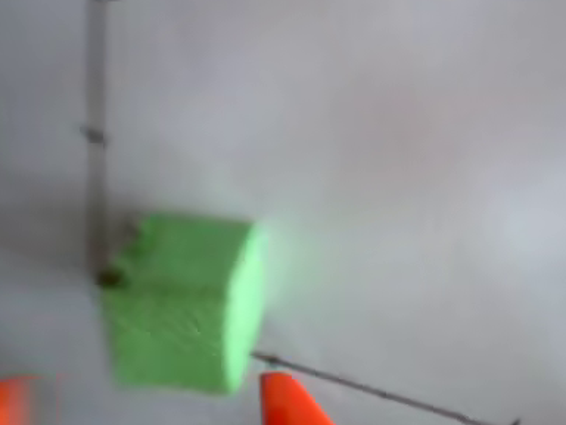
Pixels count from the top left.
Say the depth of the surface at (298, 18). Approx. 89 mm
What depth would a depth sensor at the camera report for the surface at (187, 74)? Approx. 101 mm
Estimate the camera's range to the surface at (478, 52). Approx. 85 mm
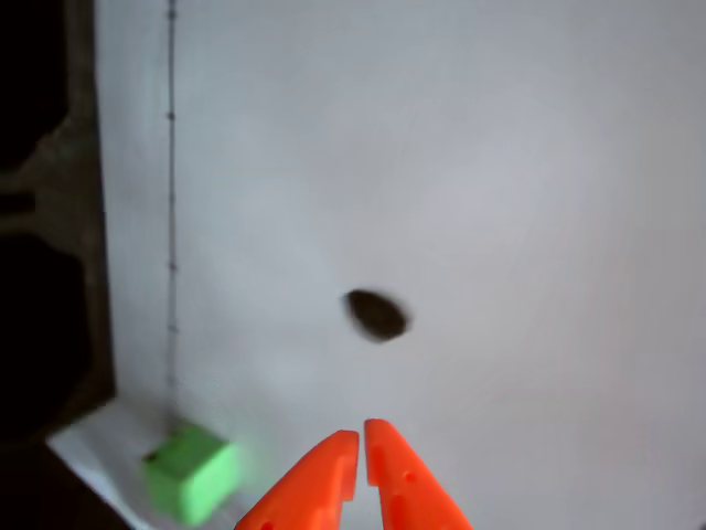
Say the depth of the surface at (293, 232). Approx. 139 mm
What depth would a depth sensor at the camera report for the surface at (539, 223)? Approx. 101 mm
Estimate the camera's range to the surface at (216, 385). Approx. 186 mm
